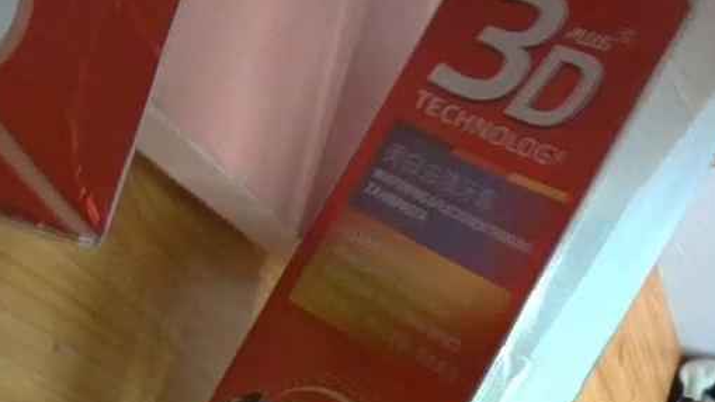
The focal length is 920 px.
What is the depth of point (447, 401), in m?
0.15
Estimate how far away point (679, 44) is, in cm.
14.6
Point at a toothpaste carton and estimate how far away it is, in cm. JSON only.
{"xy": [500, 212], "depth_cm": 15.1}
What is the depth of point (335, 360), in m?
0.16
